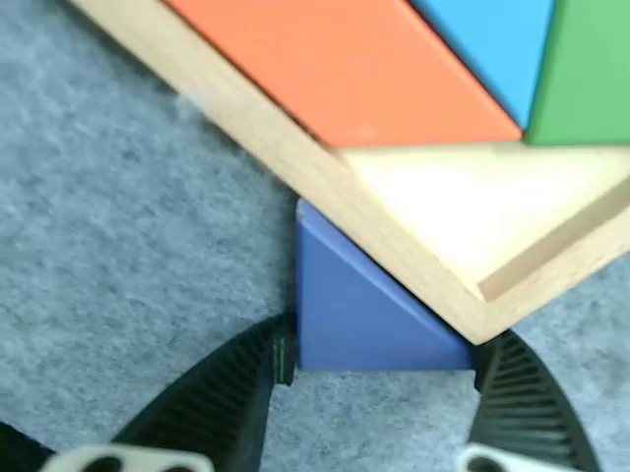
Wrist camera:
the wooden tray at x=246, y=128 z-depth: 0.08 metres
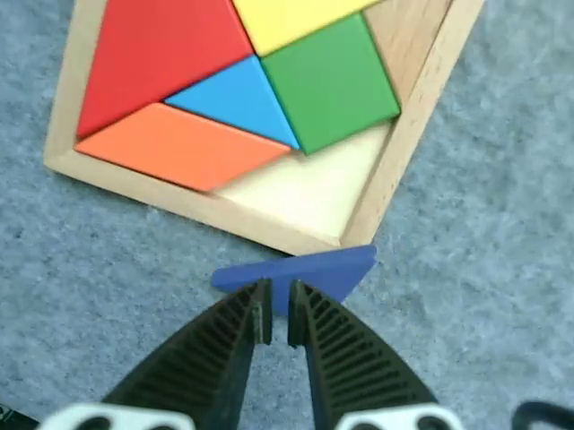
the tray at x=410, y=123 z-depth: 0.14 metres
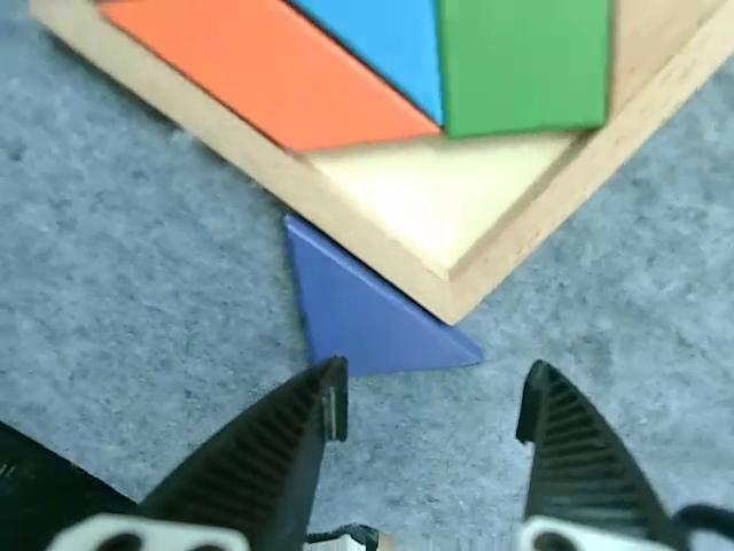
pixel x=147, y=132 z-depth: 0.13 metres
